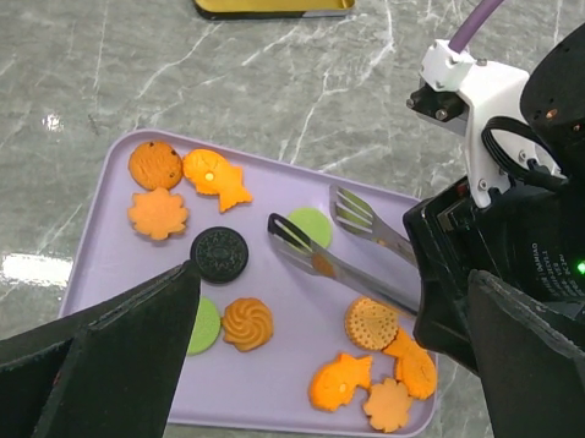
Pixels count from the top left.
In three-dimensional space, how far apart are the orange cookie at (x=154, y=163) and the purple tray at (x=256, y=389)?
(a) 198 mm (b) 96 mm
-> a
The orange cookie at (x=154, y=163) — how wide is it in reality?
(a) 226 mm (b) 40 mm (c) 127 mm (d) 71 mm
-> b
